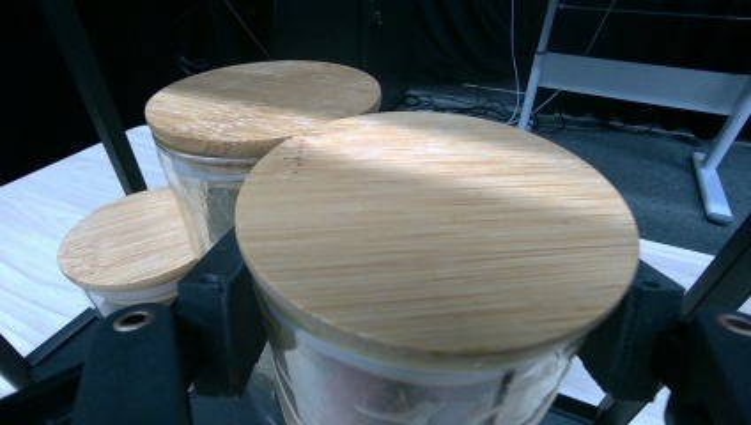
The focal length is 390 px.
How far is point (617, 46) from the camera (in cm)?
158.2
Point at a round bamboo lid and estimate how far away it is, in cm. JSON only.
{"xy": [126, 252], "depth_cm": 15.2}
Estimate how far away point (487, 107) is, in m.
2.02
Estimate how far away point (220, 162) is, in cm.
9.2
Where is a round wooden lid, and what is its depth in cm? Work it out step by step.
Pixel: (225, 114)
Endpoints: (148, 125), (380, 92)
Apparent size = √((380 − 148)² + (125 − 92)²) = 234 px
Actual size ≈ 5.9 cm
Distance = focal length × actual size ÷ apparent size = 390 × 5.9 ÷ 234 = 9.8 cm
